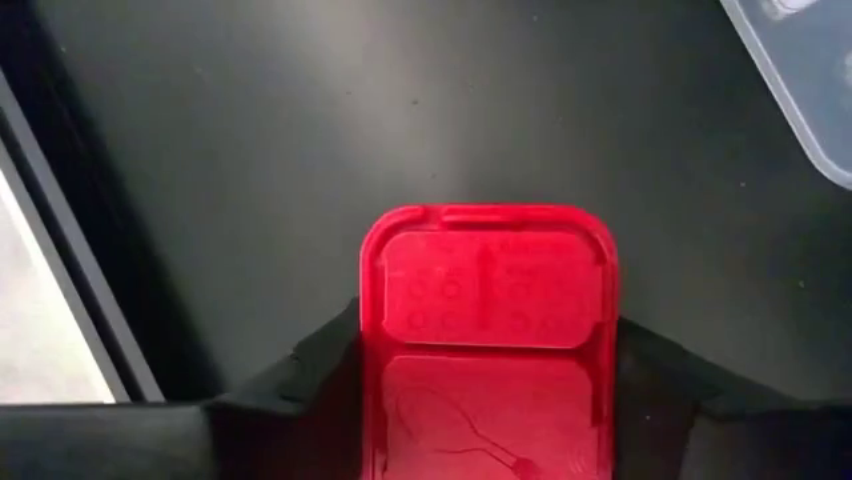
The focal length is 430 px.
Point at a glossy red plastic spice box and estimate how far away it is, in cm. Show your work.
Location: (489, 278)
Edges: (362, 342), (614, 342)
Span in the image = 614 - 362 = 252 px
Actual span ≈ 4.6 cm
Depth = focal length * actual span / span in the image = 430 * 4.6 / 252 = 7.8 cm
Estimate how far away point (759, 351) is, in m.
0.143
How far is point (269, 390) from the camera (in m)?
0.062
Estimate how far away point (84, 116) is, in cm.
17.3
